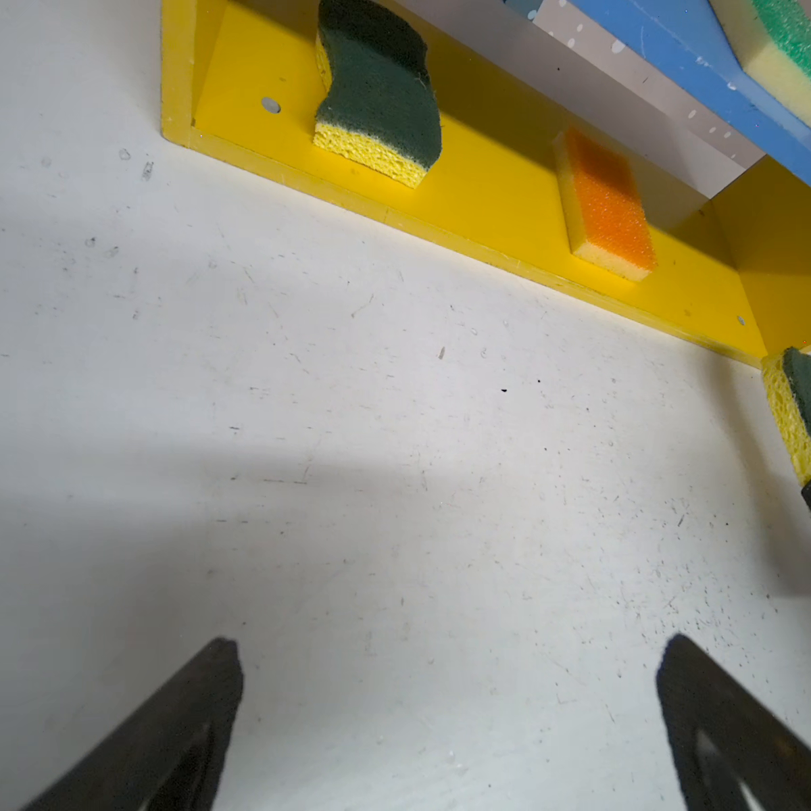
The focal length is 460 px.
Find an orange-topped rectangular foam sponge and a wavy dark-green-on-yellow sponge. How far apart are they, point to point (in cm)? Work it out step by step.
Orange-topped rectangular foam sponge: pixel (609, 238), depth ≈ 33.2 cm
Wavy dark-green-on-yellow sponge: pixel (379, 116), depth ≈ 24.8 cm
Offset in the image plane ≈ 15.8 cm
Depth offset = 33.2 − 24.8 = 8.4 cm
Distance = √(offset in the image plane² + depth offset²) = √(15.8² + 8.4²) = 17.9 cm
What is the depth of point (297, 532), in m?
0.18
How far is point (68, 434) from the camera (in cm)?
15.7
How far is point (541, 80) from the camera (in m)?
0.45
